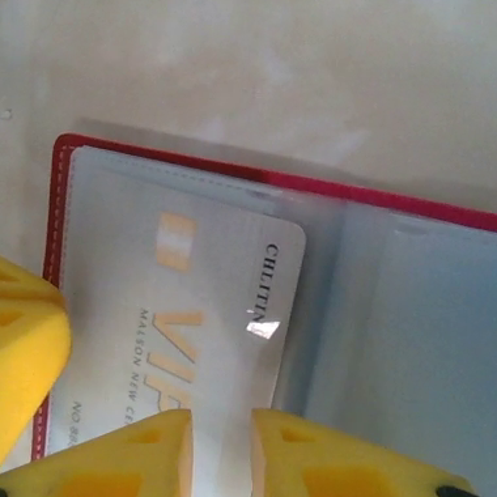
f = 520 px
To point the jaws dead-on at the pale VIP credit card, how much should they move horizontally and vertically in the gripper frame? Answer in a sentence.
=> To face the pale VIP credit card head-on, the hand should translate 0.9 centimeters to the left and 1.7 centimeters up.
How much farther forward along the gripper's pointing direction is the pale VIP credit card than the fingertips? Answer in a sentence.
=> To be level with the pale VIP credit card, the gripper must still advance 2.7 centimeters.
